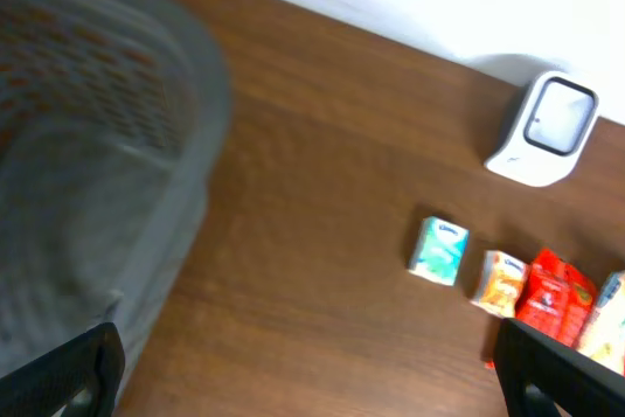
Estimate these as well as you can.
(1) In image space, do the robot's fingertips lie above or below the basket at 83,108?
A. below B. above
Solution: A. below
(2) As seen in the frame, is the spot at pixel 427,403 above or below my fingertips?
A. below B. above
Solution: A. below
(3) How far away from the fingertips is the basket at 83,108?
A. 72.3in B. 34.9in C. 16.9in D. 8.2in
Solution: C. 16.9in
